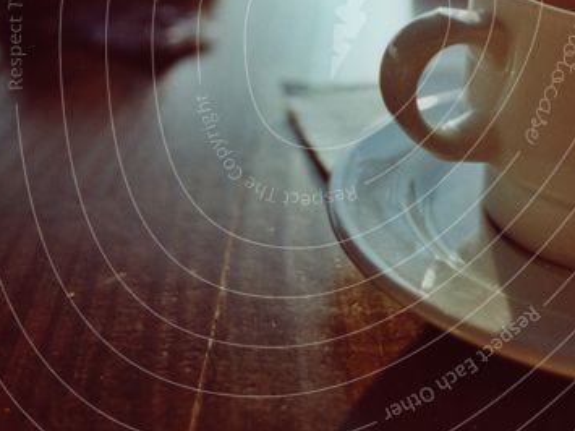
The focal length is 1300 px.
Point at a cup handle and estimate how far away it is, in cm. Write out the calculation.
Position in the image: (410, 73)
Edges: (428, 12), (446, 157)
Span in the image = √((446 - 428)² + (157 - 12)²) = 146 px
Actual span ≈ 3.5 cm
Distance = focal length · actual span / span in the image = 1300 · 3.5 / 146 = 31.2 cm
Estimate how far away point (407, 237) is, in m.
0.32
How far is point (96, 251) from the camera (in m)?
0.34
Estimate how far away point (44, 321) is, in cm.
31.1
